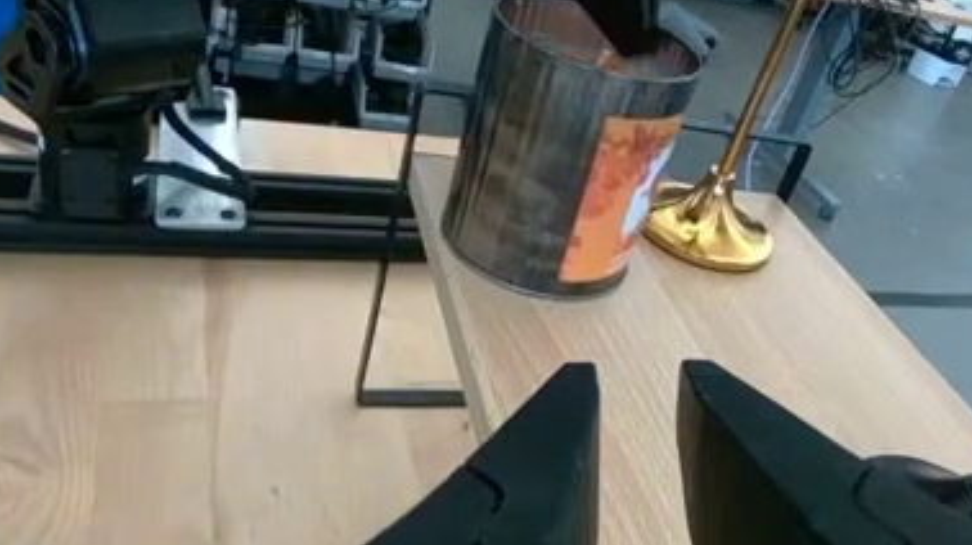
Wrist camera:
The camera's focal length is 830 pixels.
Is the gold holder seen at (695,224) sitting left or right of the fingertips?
right
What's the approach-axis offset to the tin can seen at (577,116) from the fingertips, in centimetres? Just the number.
16.6
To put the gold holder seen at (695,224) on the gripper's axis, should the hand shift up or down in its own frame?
down
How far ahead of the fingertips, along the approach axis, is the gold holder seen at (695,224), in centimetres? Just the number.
24.6
